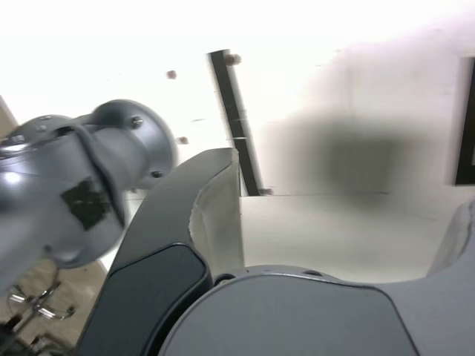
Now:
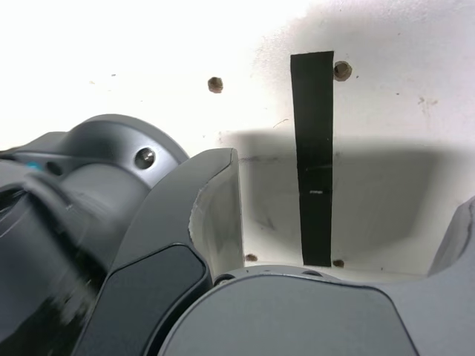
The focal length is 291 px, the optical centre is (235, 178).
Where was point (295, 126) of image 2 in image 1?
[220, 95]
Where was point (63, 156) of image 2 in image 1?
[90, 124]
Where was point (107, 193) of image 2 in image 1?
[114, 141]
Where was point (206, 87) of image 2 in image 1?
[165, 77]
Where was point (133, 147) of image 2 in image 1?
[129, 115]
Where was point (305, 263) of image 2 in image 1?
[248, 194]
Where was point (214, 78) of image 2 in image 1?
[171, 71]
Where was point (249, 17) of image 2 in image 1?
[184, 35]
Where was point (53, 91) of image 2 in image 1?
[84, 88]
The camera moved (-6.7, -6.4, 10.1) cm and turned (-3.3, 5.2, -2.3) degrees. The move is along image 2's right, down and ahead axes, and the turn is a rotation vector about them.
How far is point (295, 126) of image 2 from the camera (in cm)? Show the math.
In image 1: (220, 95)
Lens distortion: small
With the camera's turn undone = (220, 95) rotated by (3.3, -5.2, 2.3) degrees = (197, 75)
Disparity in x = 197 - 295 = -98 px
Pixels from centre = 197 - 235 = -38 px
Depth = (focal length · move right - pixels from centre · move ahead) / disparity = (291 · (-6.7) - (-38) · 10.1) / (-98) = (-1949.7 - (-383.8)) / (-98) = -1565.9 / (-98) = 16.0 cm
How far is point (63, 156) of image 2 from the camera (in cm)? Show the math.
In image 1: (90, 124)
Lens distortion: small
With the camera's turn undone = (90, 124) rotated by (3.3, -5.2, 2.3) degrees = (56, 96)
Disparity in y = 96 - 156 = -60 px
Pixels from centre = 96 - 178 = -82 px
Depth = (focal length · move down - pixels from centre · move ahead) / disparity = (291 · (-6.4) - (-82) · 10.1) / (-60) = (-1862.4 - (-828.2)) / (-60) = -1034.2 / (-60) = 17.2 cm
